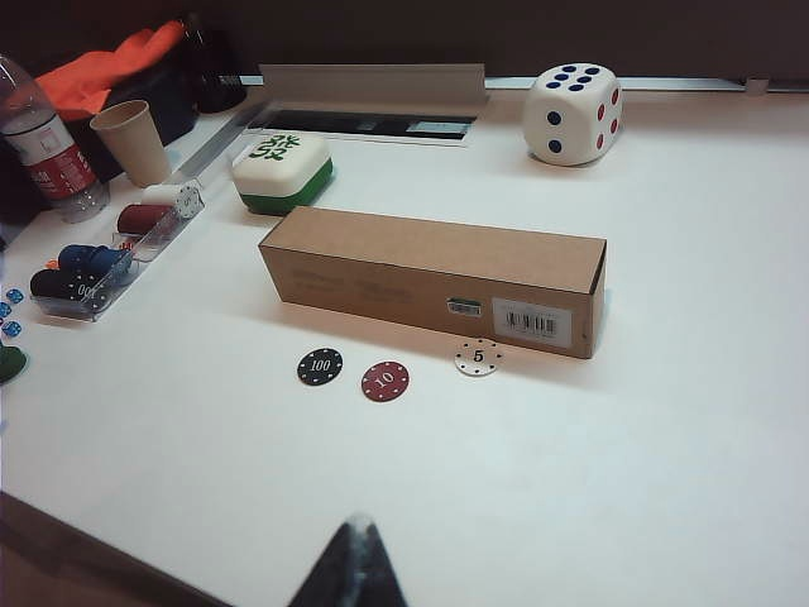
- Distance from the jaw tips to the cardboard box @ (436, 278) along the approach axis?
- 33.0 centimetres
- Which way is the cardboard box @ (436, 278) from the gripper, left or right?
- right
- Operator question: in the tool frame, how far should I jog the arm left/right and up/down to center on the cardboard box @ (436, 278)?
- right 2.2 centimetres and down 13.7 centimetres
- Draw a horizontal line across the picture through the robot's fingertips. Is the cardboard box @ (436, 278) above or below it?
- above
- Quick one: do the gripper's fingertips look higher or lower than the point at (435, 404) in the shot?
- lower
